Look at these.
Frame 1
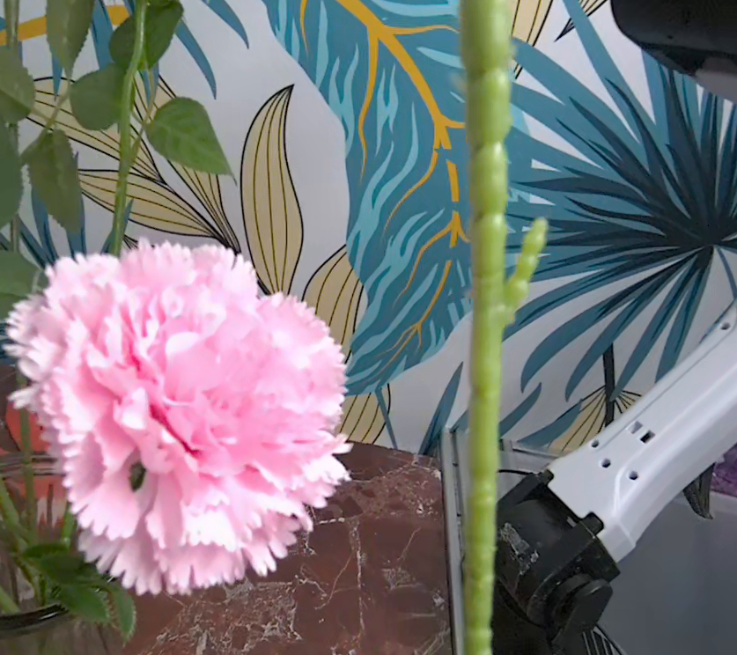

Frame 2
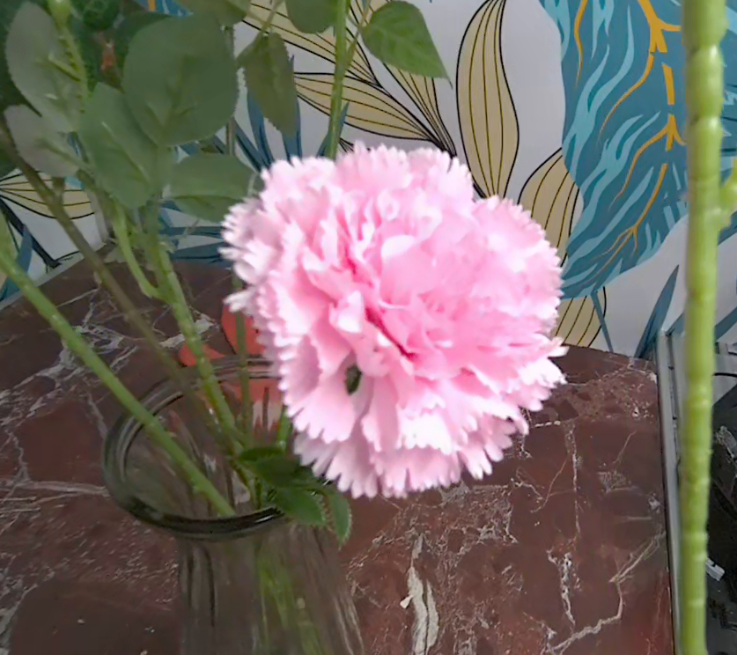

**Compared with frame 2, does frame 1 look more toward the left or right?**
right

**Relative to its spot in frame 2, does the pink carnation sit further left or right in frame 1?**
left

